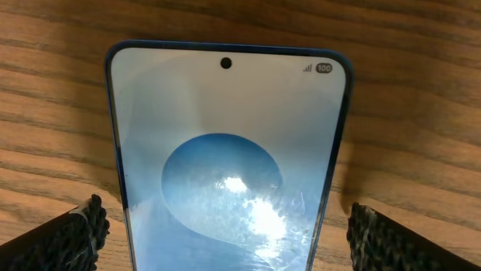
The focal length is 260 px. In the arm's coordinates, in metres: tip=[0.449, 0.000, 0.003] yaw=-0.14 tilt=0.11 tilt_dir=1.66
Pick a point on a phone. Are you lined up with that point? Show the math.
Phone: pixel (229, 110)
Where the gripper would land: (226, 217)
Error right in the picture ≈ 0.001 m
Error up in the picture ≈ 0.043 m
Picture right, in the arm's axes = (cos(yaw), sin(yaw)) = (cos(-0.14), sin(-0.14)) = (0.990, -0.140)
Picture up, in the arm's axes = (-sin(yaw), cos(yaw)) = (0.140, 0.990)
Move = error right · picture right + error up · picture up = 0.001 · (0.990, -0.140) + 0.043 · (0.140, 0.990) = (0.007, 0.042) m
Target = tip + move = (0.449, 0.000) + (0.007, 0.042) = (0.456, 0.042) m
Length of the move = √(0.007² + 0.042²) = 0.043 m
Lined up (within 0.02 m)? 0.043 ≥ 0.02, so no
